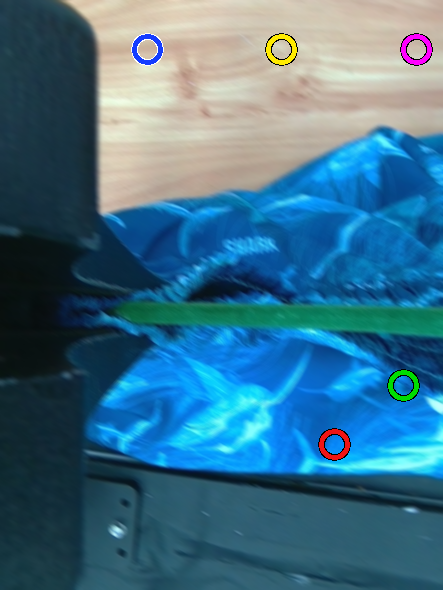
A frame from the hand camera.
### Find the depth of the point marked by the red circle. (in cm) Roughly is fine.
27 centimeters

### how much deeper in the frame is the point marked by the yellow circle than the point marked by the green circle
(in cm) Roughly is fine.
6 centimeters

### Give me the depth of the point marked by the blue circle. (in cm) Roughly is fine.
33 centimeters

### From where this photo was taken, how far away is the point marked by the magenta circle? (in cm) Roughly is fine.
30 centimeters

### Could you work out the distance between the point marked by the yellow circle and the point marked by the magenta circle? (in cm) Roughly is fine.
10 centimeters

